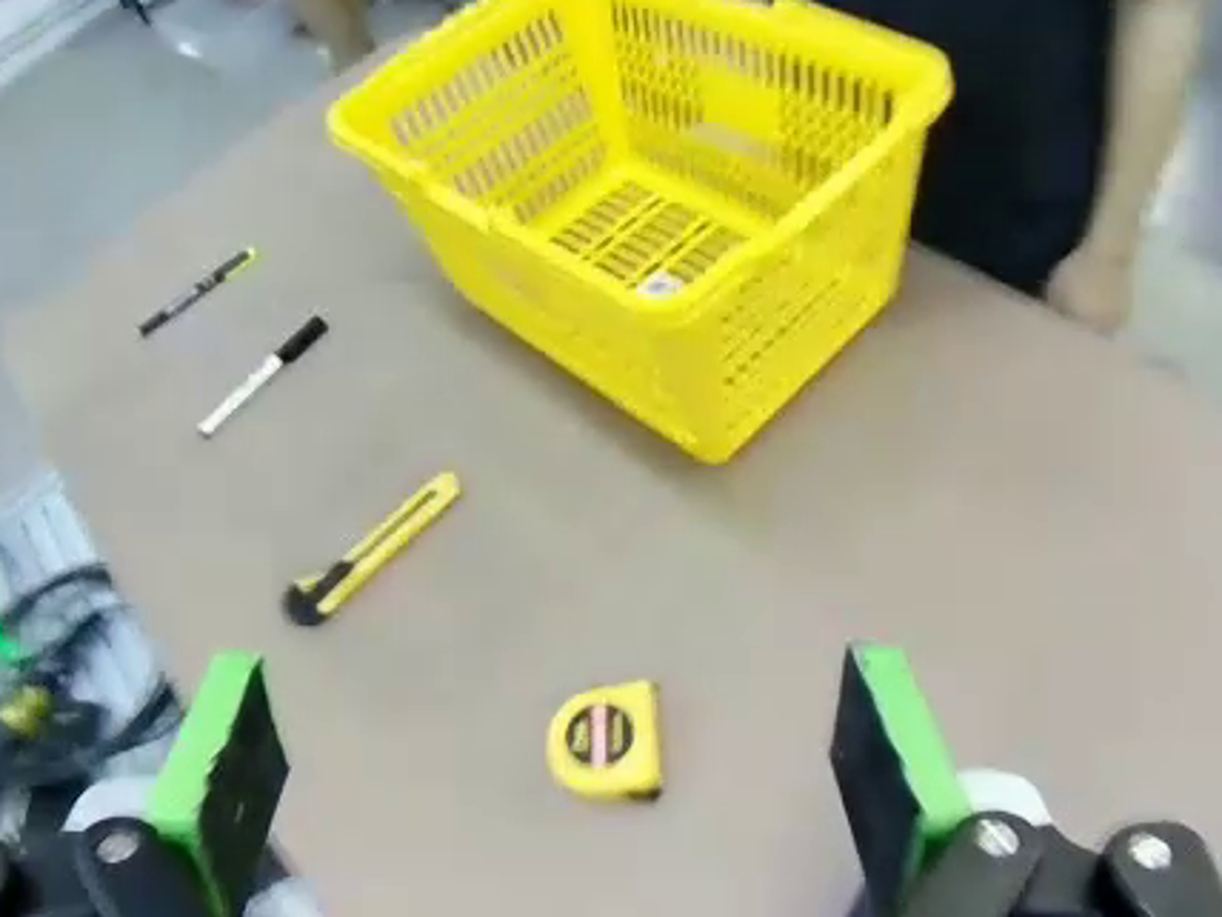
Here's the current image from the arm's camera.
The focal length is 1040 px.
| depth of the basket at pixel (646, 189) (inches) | 32.9 |
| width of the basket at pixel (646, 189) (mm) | 373 |
